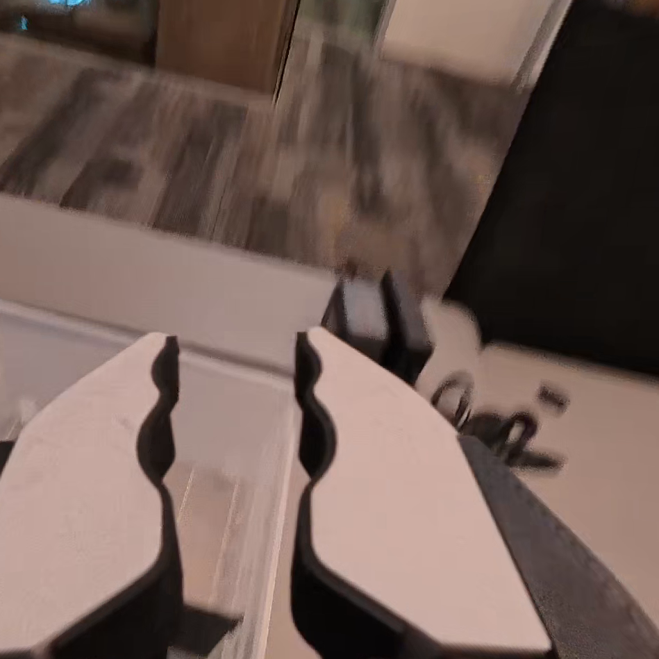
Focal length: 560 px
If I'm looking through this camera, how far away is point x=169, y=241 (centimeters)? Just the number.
59
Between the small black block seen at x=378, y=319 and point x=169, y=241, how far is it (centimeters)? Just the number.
25
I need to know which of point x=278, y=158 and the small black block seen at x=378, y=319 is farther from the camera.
point x=278, y=158
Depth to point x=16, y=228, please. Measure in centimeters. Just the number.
54
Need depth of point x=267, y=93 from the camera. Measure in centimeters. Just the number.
270
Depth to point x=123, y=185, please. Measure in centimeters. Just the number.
192
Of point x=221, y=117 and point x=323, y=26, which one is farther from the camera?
point x=323, y=26
